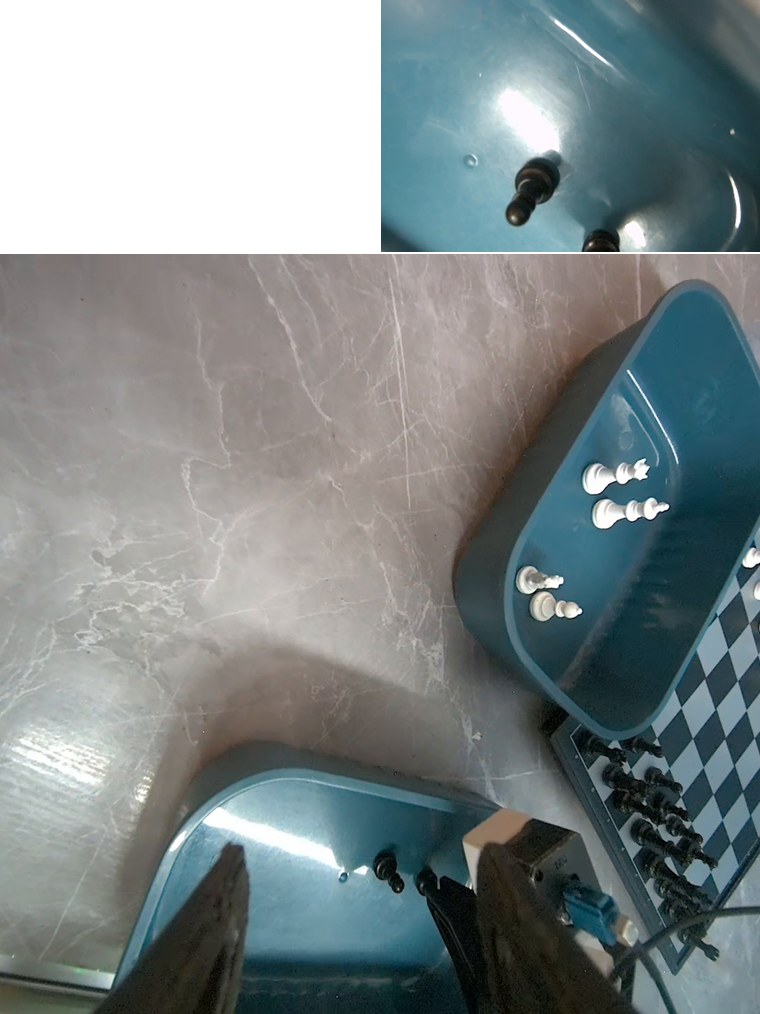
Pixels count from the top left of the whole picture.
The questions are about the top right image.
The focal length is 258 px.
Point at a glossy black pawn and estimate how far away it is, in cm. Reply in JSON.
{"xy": [533, 191], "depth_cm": 9.1}
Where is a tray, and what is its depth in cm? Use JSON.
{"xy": [756, 85], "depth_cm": 9.0}
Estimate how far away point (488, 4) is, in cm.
8.9
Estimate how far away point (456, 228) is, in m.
0.12
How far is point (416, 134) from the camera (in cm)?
10.5
